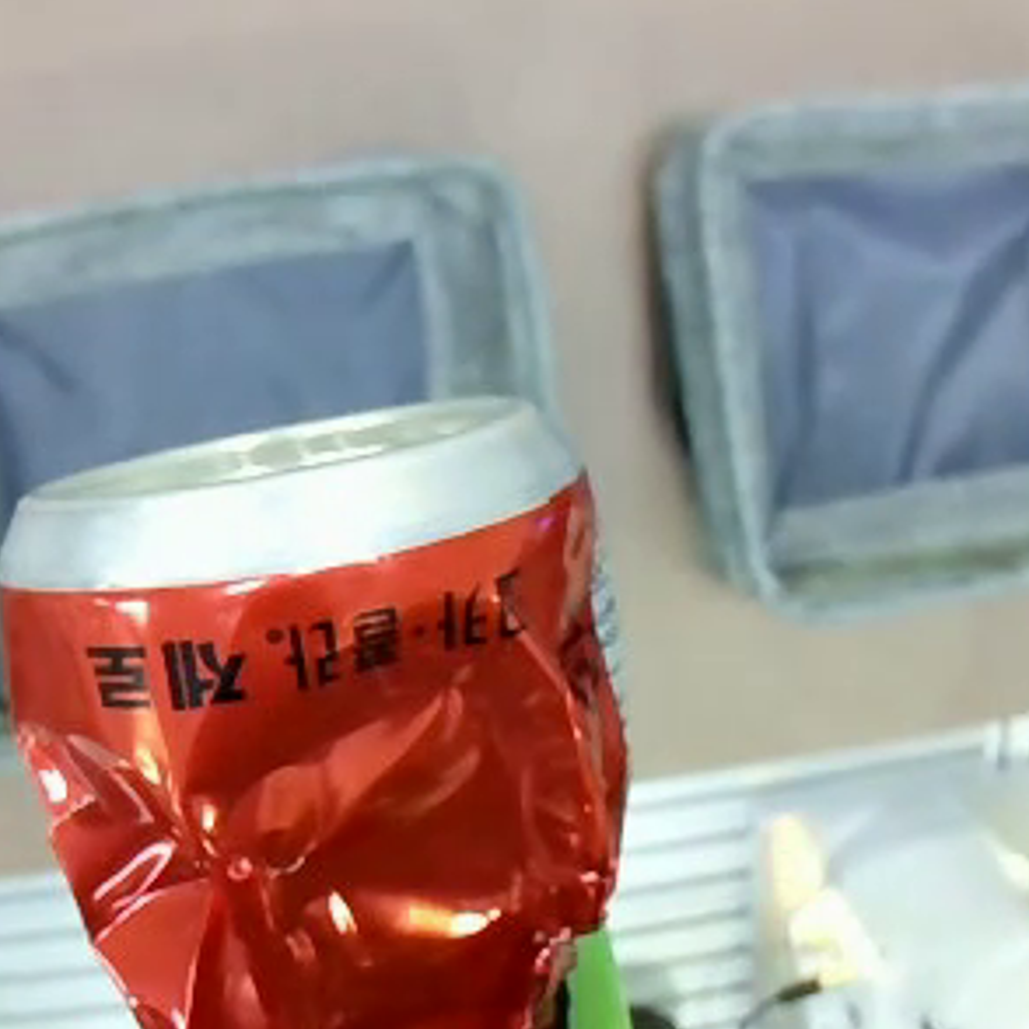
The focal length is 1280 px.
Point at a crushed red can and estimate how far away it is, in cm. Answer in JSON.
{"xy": [313, 673], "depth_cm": 9.2}
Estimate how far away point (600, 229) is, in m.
0.557
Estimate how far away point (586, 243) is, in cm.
55.8
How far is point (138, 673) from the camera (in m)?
0.092
